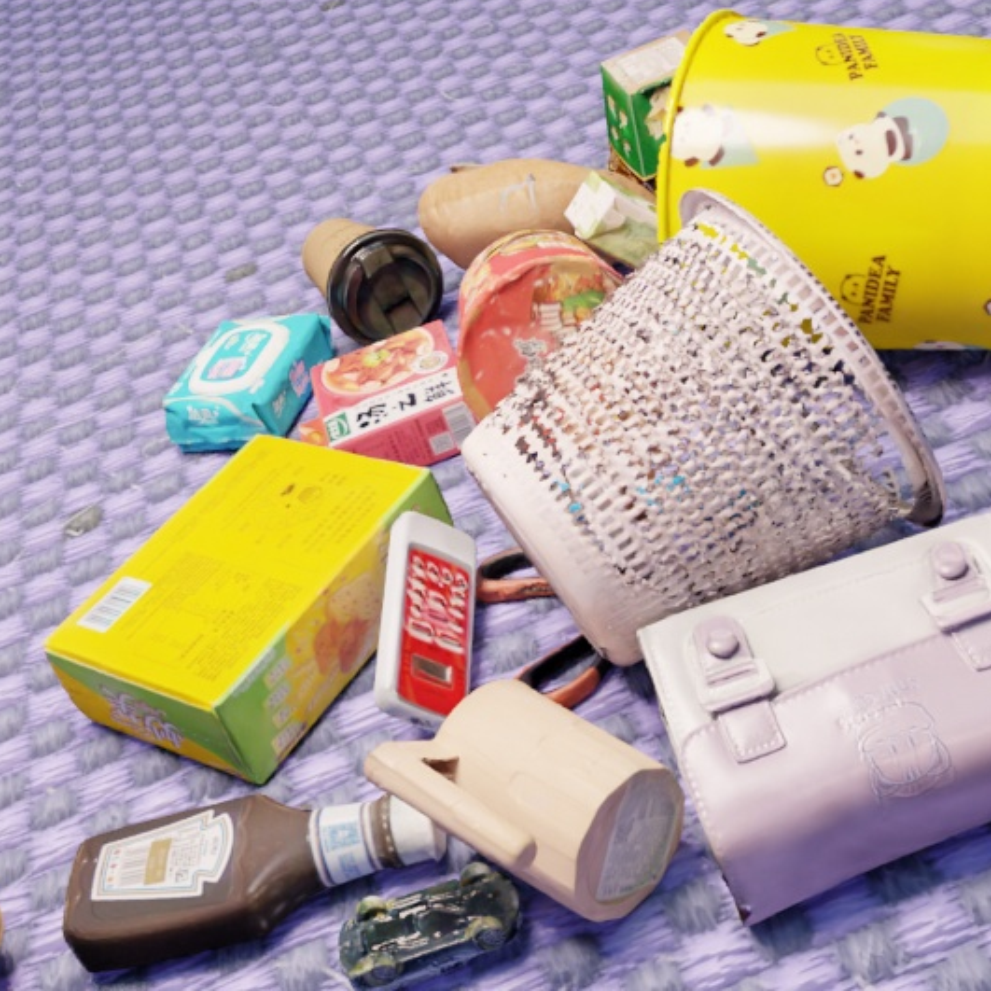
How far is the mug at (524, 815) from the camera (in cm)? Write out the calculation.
Edge pixels: (379, 744), (642, 902)
Real size across the view ≈ 14.7 cm
Size in the image = √((642 - 379)² + (902 - 744)²) = 307 px
Focal length ≈ 1710 px
Distance from the camera = focal length · real size / size in the image = 1710 · 14.7 / 307 = 81.9 cm
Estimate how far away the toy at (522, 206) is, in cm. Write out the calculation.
Edge pixels: (417, 211), (656, 215)
Real size across the view ≈ 17.8 cm
Size in the image = √((656 - 417)² + (215 - 211)²) = 239 px
Distance from the camera = focal length · real size / size in the image = 1710 · 17.8 / 239 = 127.4 cm
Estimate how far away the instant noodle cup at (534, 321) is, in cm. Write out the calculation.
Edge pixels: (465, 399), (608, 261)
Real size across the view ≈ 13.5 cm
Size in the image = √((608 - 465)² + (399 - 261)²) = 199 px
Distance from the camera = focal length · real size / size in the image = 1710 · 13.5 / 199 = 116.0 cm
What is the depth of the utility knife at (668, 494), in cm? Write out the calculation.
Edge pixels: (553, 500), (821, 487)
Real size across the view ≈ 16.5 cm
Size in the image = √((821 - 553)² + (500 - 487)²) = 268 px
Distance from the camera = focal length · real size / size in the image = 1710 · 16.5 / 268 = 105.3 cm
